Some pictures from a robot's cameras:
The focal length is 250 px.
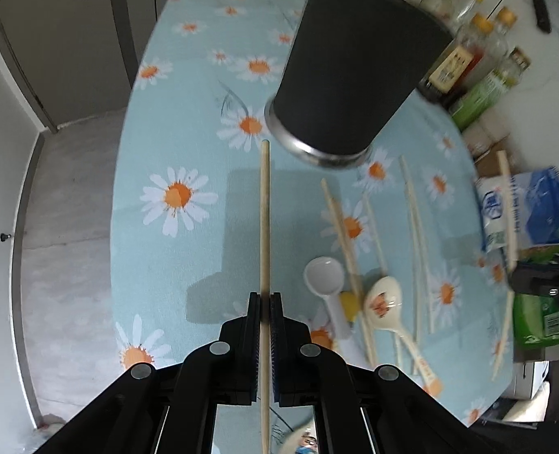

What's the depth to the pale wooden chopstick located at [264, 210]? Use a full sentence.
From the viewpoint of this photo, the pale wooden chopstick located at [264, 210] is 135 millimeters away.
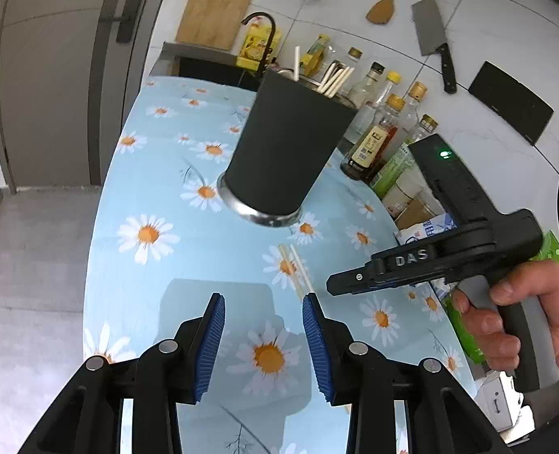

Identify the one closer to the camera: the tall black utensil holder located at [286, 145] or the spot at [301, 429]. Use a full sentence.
Between the tall black utensil holder located at [286, 145] and the spot at [301, 429], the one more in the foreground is the spot at [301, 429].
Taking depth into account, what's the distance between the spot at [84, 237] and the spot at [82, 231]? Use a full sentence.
The distance from the spot at [84, 237] to the spot at [82, 231] is 52 millimeters.
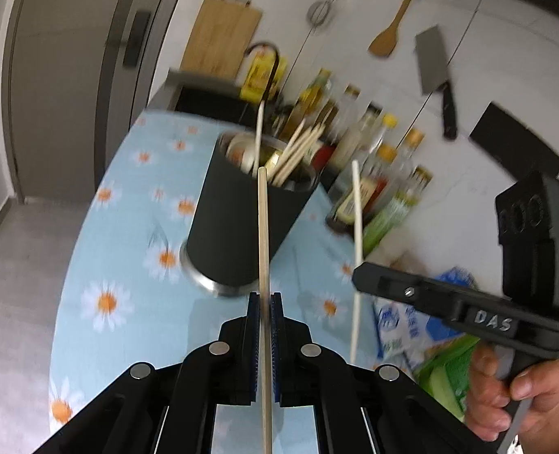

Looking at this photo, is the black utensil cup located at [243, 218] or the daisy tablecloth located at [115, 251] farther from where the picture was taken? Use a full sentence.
Of the black utensil cup located at [243, 218] and the daisy tablecloth located at [115, 251], the more remote from the camera is the daisy tablecloth.
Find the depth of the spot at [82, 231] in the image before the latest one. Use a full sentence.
Measured from the camera, the spot at [82, 231] in the image before the latest one is 1040 millimeters away.
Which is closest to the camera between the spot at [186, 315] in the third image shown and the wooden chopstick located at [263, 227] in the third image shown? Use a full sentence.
In the comparison between the spot at [186, 315] in the third image shown and the wooden chopstick located at [263, 227] in the third image shown, the closer to the camera is the wooden chopstick located at [263, 227] in the third image shown.
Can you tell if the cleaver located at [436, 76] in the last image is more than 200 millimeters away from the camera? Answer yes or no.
yes
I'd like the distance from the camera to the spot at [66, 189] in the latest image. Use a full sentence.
The depth at the spot at [66, 189] in the latest image is 1114 millimeters.
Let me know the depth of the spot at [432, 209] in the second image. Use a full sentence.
Seen from the camera, the spot at [432, 209] in the second image lies at a depth of 381 millimeters.
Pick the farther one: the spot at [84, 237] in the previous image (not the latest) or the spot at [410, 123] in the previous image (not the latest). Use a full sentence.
Between the spot at [84, 237] in the previous image (not the latest) and the spot at [410, 123] in the previous image (not the latest), the greater distance from the camera belongs to the spot at [84, 237] in the previous image (not the latest).
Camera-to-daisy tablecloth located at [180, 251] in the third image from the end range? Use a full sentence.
From where the picture was taken, the daisy tablecloth located at [180, 251] in the third image from the end is about 177 millimeters away.
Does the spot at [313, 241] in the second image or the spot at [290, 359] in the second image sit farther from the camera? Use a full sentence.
Ranking the spot at [313, 241] in the second image and the spot at [290, 359] in the second image by depth, the farther comes out as the spot at [313, 241] in the second image.
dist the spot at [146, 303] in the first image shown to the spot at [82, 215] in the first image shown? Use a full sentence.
A straight line from the spot at [146, 303] in the first image shown to the spot at [82, 215] in the first image shown would be 1195 millimeters long.
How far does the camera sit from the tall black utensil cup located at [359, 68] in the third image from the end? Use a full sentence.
The tall black utensil cup located at [359, 68] in the third image from the end is at a depth of 135 millimeters.
